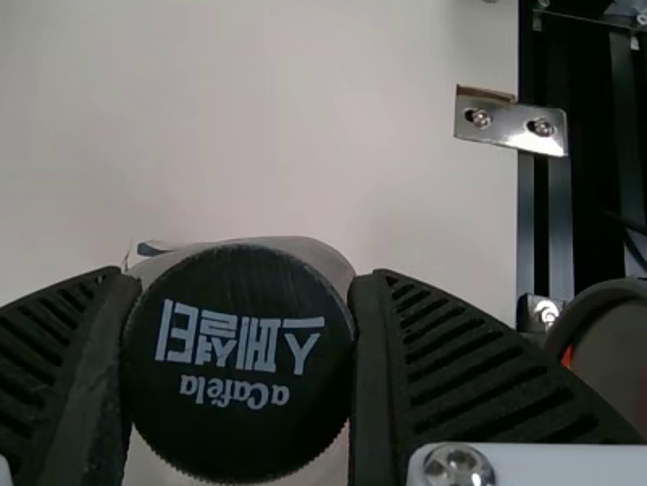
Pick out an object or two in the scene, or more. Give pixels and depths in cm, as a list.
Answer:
- black cap (237, 364): 10.4 cm

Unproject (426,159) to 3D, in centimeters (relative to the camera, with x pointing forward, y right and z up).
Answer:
(37.2, 6.0, 4.9)

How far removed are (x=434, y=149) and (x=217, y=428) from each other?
0.30 metres

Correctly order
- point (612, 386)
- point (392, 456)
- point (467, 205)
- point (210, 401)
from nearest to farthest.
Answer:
point (392, 456) → point (210, 401) → point (612, 386) → point (467, 205)

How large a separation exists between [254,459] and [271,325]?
2.2 cm

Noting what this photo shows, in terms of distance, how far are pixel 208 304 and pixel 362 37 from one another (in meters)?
0.33

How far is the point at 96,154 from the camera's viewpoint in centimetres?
34.3

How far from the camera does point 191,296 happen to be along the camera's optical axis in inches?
4.13

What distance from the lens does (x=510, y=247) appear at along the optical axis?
36.1cm

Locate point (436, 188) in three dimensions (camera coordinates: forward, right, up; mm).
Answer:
(366, 65, 32)

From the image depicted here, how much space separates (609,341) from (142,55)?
11.45 inches

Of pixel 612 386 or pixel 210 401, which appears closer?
pixel 210 401

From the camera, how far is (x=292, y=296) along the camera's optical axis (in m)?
0.11

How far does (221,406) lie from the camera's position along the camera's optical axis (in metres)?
0.10

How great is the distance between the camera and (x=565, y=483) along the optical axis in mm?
69

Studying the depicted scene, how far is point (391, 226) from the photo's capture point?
354 mm

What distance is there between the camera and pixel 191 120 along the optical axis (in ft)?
1.18

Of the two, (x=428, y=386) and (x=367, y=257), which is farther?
(x=367, y=257)
